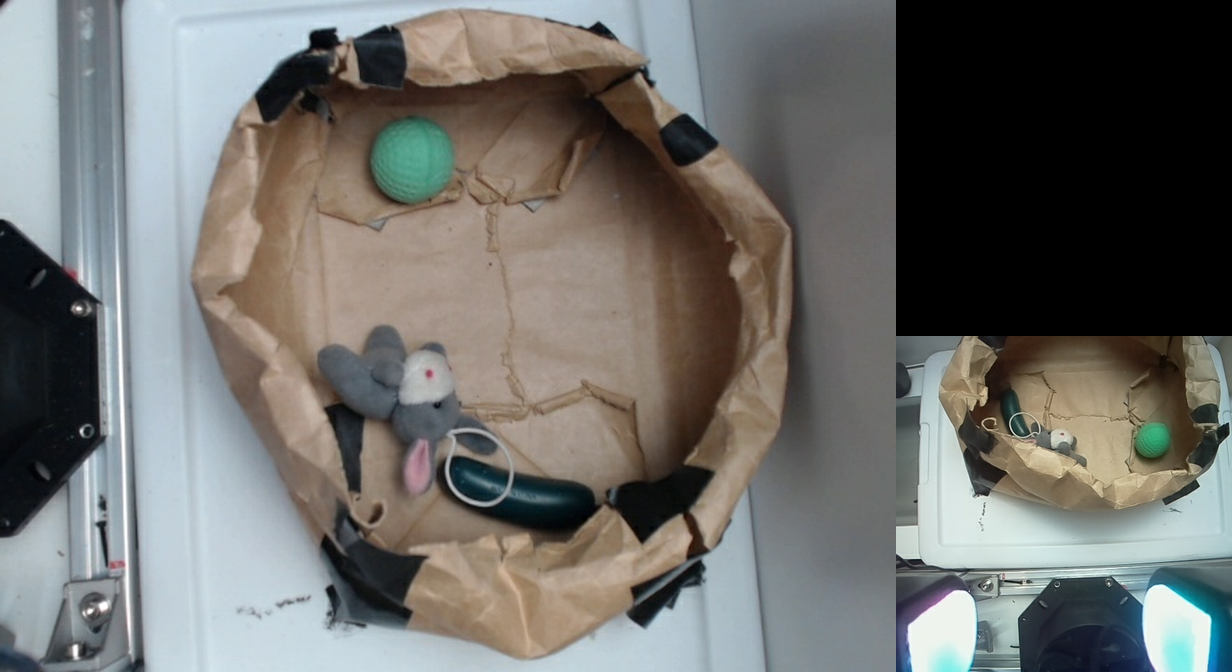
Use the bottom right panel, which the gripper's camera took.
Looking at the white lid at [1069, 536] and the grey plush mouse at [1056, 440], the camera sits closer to the grey plush mouse.
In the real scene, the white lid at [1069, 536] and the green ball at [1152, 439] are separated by 15 cm, point to point.
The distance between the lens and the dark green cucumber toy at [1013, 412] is 28 cm.
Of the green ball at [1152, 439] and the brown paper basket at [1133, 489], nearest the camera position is the brown paper basket.
